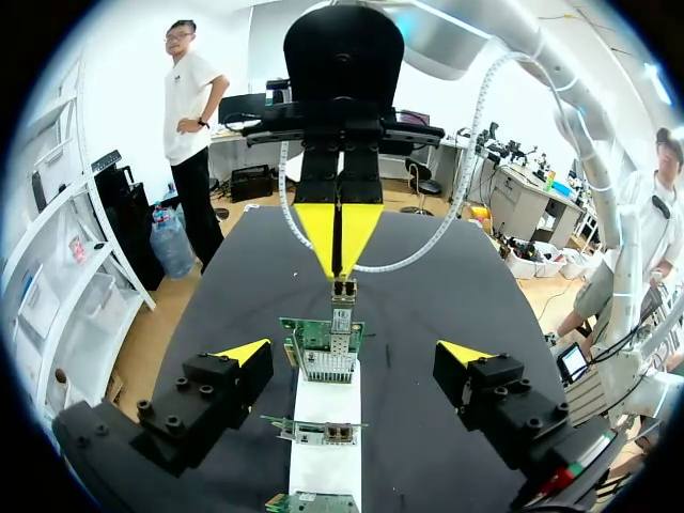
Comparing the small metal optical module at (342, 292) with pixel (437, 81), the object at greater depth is pixel (437, 81).
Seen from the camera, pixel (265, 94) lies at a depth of 2016 millimetres.
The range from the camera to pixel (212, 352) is 266 millimetres.
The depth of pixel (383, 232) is 526 millimetres.
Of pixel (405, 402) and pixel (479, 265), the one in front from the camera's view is pixel (405, 402).
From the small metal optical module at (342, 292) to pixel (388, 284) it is 277 millimetres.
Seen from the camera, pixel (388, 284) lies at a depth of 403 millimetres.
